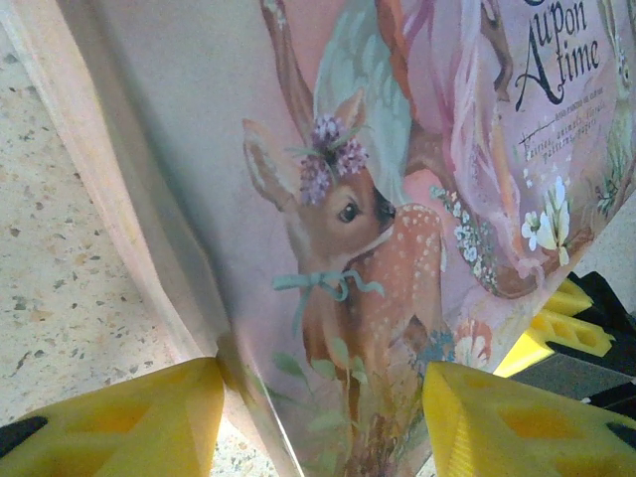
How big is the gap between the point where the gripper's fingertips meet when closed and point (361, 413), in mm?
13

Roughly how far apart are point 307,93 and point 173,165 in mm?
28

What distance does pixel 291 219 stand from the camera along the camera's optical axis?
0.07m

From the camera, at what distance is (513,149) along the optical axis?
0.380 ft

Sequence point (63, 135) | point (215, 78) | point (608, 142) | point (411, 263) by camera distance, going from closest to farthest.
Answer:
point (215, 78)
point (411, 263)
point (63, 135)
point (608, 142)

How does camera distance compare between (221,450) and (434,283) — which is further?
(221,450)

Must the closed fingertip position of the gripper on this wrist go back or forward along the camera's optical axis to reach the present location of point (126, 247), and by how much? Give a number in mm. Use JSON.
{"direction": "forward", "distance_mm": 29}

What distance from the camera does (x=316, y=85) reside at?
2.85 inches

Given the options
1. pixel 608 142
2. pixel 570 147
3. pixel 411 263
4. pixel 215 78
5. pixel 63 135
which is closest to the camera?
pixel 215 78

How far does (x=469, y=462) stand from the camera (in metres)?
0.07

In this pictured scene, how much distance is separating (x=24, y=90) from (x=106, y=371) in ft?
0.29

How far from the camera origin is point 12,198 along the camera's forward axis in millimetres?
110

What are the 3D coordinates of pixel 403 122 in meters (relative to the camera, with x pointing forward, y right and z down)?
(0.086, 0.019, -0.026)

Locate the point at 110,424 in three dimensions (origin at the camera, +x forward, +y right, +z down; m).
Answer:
(0.071, -0.038, 0.034)

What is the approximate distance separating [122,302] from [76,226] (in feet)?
0.09

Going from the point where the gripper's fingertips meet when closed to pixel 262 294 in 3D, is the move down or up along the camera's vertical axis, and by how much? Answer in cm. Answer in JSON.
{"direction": "up", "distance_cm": 2.4}

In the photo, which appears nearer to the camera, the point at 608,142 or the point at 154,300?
the point at 154,300

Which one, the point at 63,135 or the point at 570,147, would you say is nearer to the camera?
the point at 63,135

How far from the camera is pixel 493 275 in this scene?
10.8 cm

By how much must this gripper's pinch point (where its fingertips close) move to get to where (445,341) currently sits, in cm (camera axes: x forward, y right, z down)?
(0.4, 3.1, -0.8)

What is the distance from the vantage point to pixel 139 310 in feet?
0.43

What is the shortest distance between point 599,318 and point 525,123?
0.393 feet

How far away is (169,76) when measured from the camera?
0.06 m

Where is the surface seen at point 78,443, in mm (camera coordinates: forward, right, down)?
(58, -36, 31)

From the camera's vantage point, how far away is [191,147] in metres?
0.06

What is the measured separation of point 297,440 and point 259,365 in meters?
0.02

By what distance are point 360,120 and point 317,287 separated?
0.113 ft
